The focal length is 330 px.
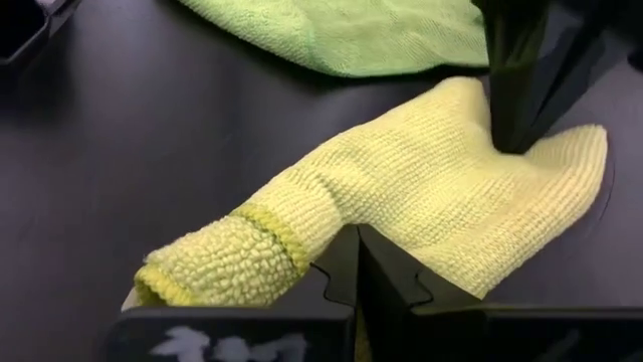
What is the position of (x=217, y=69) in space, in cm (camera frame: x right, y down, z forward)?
(-5.0, -5.4, 15.4)

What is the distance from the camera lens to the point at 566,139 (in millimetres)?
141

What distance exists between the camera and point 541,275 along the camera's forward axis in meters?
0.120

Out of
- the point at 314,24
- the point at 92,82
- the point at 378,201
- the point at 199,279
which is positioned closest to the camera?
the point at 199,279

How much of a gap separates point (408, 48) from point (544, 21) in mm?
69

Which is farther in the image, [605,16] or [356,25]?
[356,25]

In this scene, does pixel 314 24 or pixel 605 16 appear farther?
pixel 314 24

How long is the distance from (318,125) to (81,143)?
9.5 centimetres

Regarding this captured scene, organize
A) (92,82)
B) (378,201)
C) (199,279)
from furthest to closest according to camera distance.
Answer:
(92,82)
(378,201)
(199,279)

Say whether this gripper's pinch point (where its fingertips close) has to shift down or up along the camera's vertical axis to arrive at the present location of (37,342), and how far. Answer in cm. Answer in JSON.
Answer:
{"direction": "down", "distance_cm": 2.6}

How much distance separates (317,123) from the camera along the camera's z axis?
0.478 feet

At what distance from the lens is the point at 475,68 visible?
7.16 inches

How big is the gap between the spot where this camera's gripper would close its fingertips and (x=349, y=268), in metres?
0.037

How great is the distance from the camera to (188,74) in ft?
0.492

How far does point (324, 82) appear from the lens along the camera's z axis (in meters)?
0.164

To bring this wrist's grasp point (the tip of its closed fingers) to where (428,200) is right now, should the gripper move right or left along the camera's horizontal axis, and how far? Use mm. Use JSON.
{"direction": "right", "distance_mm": 29}

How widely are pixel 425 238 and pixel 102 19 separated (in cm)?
18.5

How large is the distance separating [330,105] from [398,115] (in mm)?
33

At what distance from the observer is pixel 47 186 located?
0.115 meters

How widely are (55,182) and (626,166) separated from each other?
0.790 ft

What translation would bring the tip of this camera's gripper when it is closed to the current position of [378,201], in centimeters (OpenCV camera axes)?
(0.9, -1.2, 0.7)

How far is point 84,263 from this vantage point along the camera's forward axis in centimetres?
10.3

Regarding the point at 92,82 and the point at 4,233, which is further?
the point at 92,82

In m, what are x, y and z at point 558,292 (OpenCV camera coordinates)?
(0.085, 0.040, 0.117)

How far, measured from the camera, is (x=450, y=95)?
14.9 centimetres

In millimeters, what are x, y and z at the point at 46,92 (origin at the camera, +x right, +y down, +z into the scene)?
(-117, -38, 136)

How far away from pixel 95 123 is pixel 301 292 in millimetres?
120
